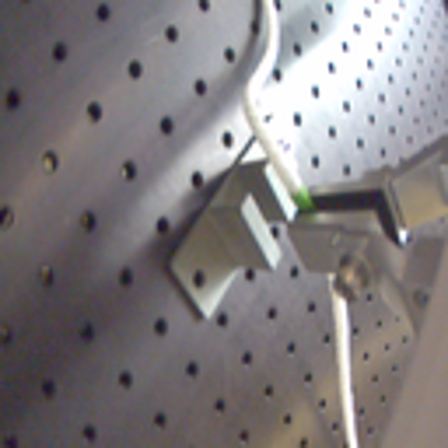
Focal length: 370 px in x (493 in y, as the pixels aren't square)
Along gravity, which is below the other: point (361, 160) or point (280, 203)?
point (361, 160)
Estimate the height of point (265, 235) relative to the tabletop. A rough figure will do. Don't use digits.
three centimetres
